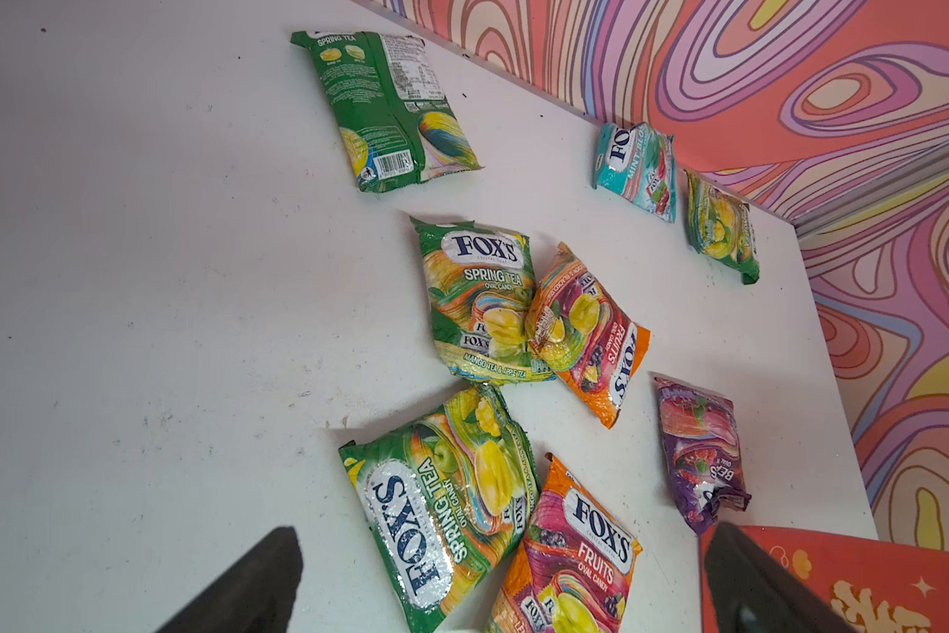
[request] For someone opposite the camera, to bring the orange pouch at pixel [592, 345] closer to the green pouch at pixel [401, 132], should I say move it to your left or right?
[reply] right
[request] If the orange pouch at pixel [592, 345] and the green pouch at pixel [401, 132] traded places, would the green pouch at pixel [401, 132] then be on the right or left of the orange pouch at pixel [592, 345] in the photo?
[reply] right
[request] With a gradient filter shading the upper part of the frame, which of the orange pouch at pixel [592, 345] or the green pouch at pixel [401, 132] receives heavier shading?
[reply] the green pouch
